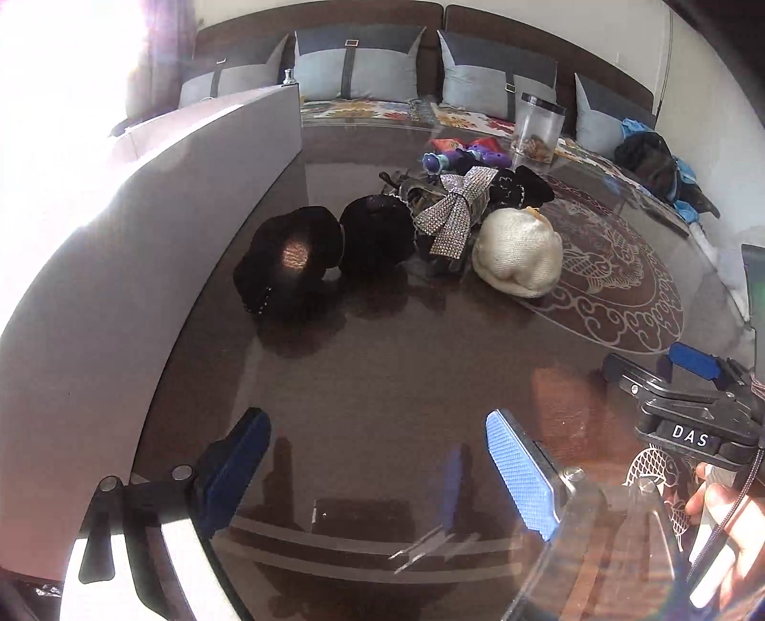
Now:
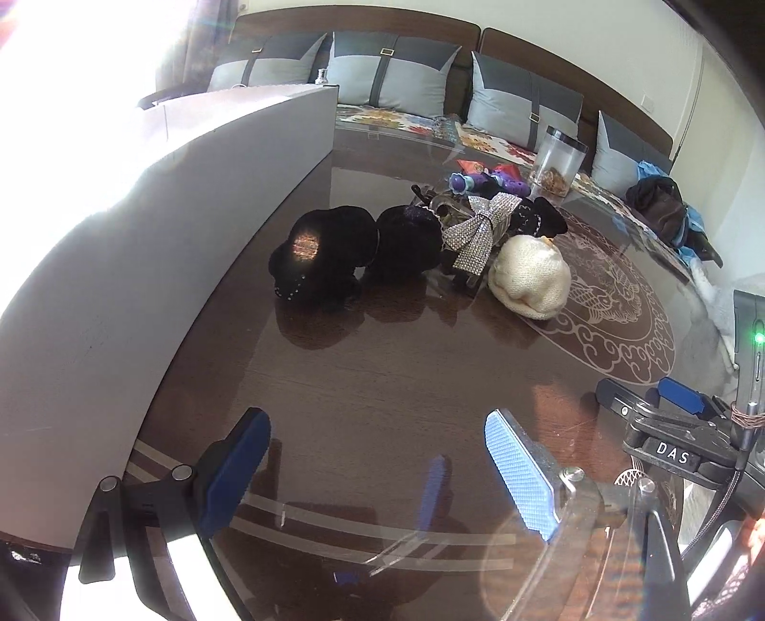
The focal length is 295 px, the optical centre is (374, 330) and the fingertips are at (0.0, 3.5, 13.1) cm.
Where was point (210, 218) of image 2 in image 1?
[177, 240]
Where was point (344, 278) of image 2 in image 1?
[315, 282]
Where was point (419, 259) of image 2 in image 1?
[391, 250]
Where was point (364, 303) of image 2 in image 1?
[345, 303]
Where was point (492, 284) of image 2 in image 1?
[477, 266]
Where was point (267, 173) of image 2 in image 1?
[234, 184]
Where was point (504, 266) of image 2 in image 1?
[486, 244]
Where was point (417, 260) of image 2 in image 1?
[389, 251]
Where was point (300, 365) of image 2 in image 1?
[289, 375]
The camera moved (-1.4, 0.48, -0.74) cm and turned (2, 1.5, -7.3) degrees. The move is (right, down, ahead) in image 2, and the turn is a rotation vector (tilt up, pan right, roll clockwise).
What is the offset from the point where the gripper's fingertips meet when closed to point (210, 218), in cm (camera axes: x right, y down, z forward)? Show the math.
In image 1: (177, 240)
Lens distortion: too large to triangulate
Estimated depth: about 14.6 cm
Right of the camera: about -9.8 cm
Down from the camera: about -6.7 cm
Offset = (right, down, depth) - fingertips = (-9.8, -6.7, 14.6) - (0.0, 3.5, 13.1) = (-9.8, -10.2, 1.5) cm
If I closed now, would that point be between the fingertips? no
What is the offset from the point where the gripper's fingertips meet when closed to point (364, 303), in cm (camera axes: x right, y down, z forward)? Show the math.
In image 1: (345, 303)
Lens distortion: small
With the camera's turn undone = (345, 303) rotated by (-2, -1.5, 7.3) degrees = (340, 309)
Shift in x = 340 - 364 = -24 px
Pixels from centre = 340 - 374 = -34 px
Depth = (focal length * move right - pixels from centre * move ahead) / shift = (295 * (-1.4) - (-34) * (-0.74)) / (-24) = (-413 - 25.16) / (-24) = -438.16 / (-24) = 18.3 cm
Right of the camera = (x - centre x) * depth / focal length = (364 - 374) * 18.3 / 295 = -0.6 cm
Down from the camera = (y - centre y) * depth / focal length = (303 - 330) * 18.3 / 295 = -1.7 cm
Offset = (right, down, depth) - fingertips = (-0.6, -1.7, 18.3) - (0.0, 3.5, 13.1) = (-0.6, -5.2, 5.2) cm
If I closed now, would that point be between the fingertips? no
